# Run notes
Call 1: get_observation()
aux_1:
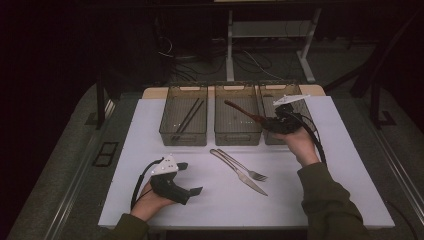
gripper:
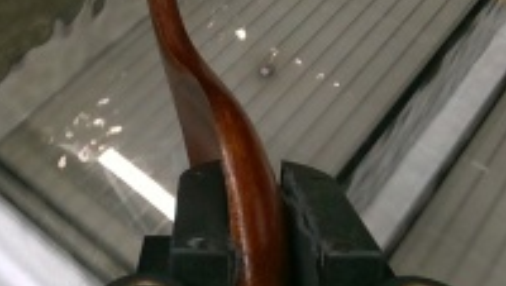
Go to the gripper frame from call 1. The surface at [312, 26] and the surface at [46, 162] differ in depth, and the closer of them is the surface at [46, 162].
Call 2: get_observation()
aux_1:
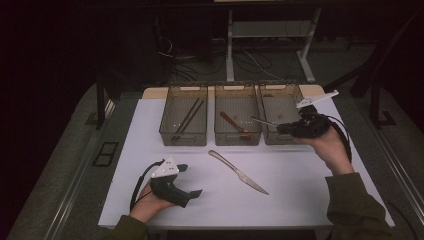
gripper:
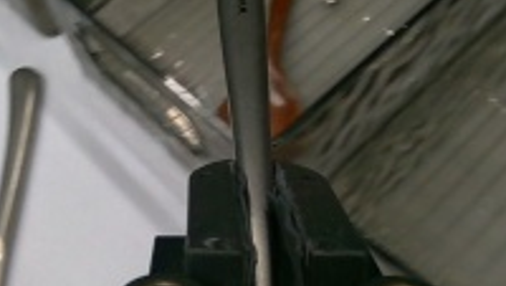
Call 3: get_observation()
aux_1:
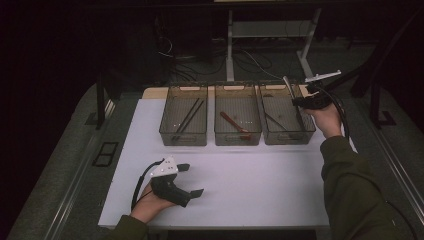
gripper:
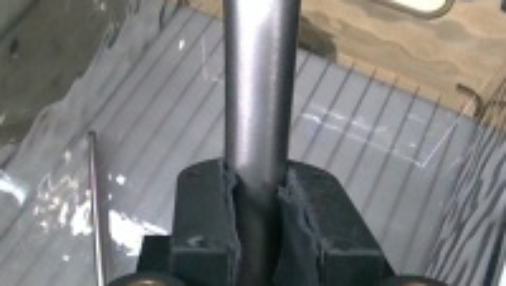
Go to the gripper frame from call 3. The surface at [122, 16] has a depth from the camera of 236 mm.
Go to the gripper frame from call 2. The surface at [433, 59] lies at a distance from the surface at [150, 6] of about 162 mm.
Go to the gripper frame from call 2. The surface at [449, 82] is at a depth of 281 mm.
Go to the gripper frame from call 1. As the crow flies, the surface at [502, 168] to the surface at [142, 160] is 152 mm.
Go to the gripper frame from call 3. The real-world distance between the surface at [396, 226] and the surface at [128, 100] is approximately 125 mm.
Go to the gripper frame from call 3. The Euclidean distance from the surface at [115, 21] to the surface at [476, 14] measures 146 mm.
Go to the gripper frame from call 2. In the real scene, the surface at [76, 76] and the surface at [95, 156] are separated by 55 mm, point to point.
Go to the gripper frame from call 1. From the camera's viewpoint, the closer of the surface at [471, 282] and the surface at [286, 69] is the surface at [471, 282].
